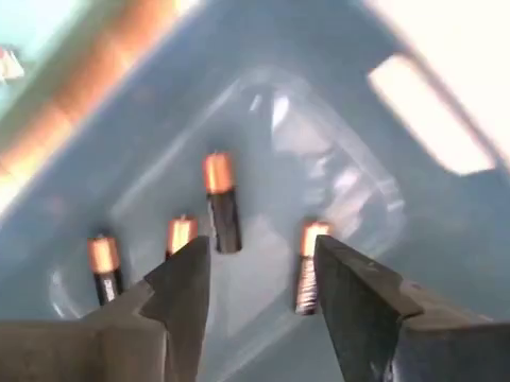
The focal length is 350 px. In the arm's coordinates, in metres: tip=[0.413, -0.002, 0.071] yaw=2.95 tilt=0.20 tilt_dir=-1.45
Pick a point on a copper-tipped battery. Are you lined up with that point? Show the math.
Copper-tipped battery: at (219, 180)
Going straight down, the gripper lands at: (257, 208)
Error right in the image ≈ -0.018 m
Error up in the image ≈ 0.016 m
Image right, in the arm's axes = (cos(yaw), sin(yaw)) = (cos(2.95), sin(2.95)) = (-0.982, 0.190)
Image up, in the arm's axes = (-sin(yaw), cos(yaw)) = (-0.190, -0.982)
Move = error right × image right + error up × image up = -0.018 × (-0.982, 0.190) + 0.016 × (-0.190, -0.982) = (0.015, -0.019) m
Goal = tip + move = (0.413, -0.002) + (0.015, -0.019) = (0.428, -0.021) m
Distance to move = √(0.015² + (-0.019)²) = 0.024 m
Lined up (within 0.02 m)? 0.024 ≥ 0.02, so no
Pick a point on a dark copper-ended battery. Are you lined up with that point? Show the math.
Dark copper-ended battery: at (309, 304)
Going straight down, the gripper lands at: (257, 208)
Error right in the image ≈ 0.028 m
Error up in the image ≈ -0.050 m
Image right, in the arm's axes = (cos(yaw), sin(yaw)) = (cos(2.95), sin(2.95)) = (-0.982, 0.190)
Image up, in the arm's axes = (-sin(yaw), cos(yaw)) = (-0.190, -0.982)
Move = error right × image right + error up × image up = 0.028 × (-0.982, 0.190) + (-0.050) × (-0.190, -0.982) = (-0.018, 0.054) m
Goal = tip + move = (0.413, -0.002) + (-0.018, 0.054) = (0.395, 0.052) m
Distance to move = √((-0.018)² + 0.054²) = 0.057 m
Lined up (within 0.02 m)? 0.057 ≥ 0.02, so no
